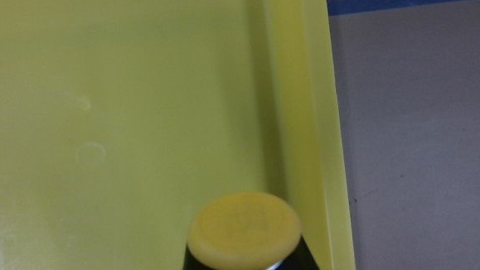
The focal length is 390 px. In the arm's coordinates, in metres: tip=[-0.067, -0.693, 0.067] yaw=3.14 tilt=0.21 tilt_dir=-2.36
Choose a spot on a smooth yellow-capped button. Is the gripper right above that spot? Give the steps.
Smooth yellow-capped button: pixel (244, 232)
Going straight down, the gripper lands at: (244, 255)
Offset right in the image ≈ -0.005 m
Offset up in the image ≈ 0.016 m
Image right, in the arm's axes = (cos(yaw), sin(yaw)) = (cos(3.14), sin(3.14)) = (-1.000, 0.002)
Image up, in the arm's axes = (-sin(yaw), cos(yaw)) = (-0.002, -1.000)
Move = offset right × image right + offset up × image up = -0.005 × (-1.000, 0.002) + 0.016 × (-0.002, -1.000) = (0.005, -0.016) m
New position = tip + move = (-0.067, -0.693) + (0.005, -0.016) = (-0.062, -0.709) m
Distance to move = √(0.005² + (-0.016)²) = 0.017 m
Lined up (within 0.02 m)? 0.017 < 0.02, so yes
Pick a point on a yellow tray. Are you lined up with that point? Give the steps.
Yellow tray: pixel (142, 75)
Going straight down, the gripper lands at: (244, 255)
Offset right in the image ≈ -0.043 m
Offset up in the image ≈ 0.084 m
Image right, in the arm's axes = (cos(yaw), sin(yaw)) = (cos(3.14), sin(3.14)) = (-1.000, 0.002)
Image up, in the arm's axes = (-sin(yaw), cos(yaw)) = (-0.002, -1.000)
Move = offset right × image right + offset up × image up = -0.043 × (-1.000, 0.002) + 0.084 × (-0.002, -1.000) = (0.043, -0.084) m
New position = tip + move = (-0.067, -0.693) + (0.043, -0.084) = (-0.024, -0.777) m
Distance to move = √(0.043² + (-0.084)²) = 0.094 m
Lined up (within 0.02 m)? 0.094 ≥ 0.02, so no
